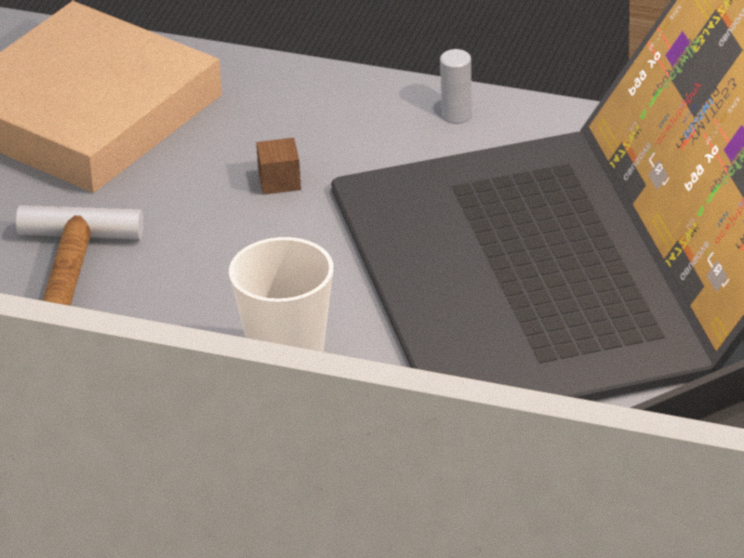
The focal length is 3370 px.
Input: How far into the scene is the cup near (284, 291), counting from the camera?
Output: 2.87 m, roughly.
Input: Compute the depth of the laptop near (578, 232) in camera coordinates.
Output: About 2.97 m from the camera.
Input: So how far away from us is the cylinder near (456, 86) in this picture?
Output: Around 3.10 m.
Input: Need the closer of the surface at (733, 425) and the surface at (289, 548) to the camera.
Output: The surface at (289, 548) is closer.
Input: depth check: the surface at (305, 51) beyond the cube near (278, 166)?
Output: yes
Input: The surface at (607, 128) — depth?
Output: Maybe 3.06 m.
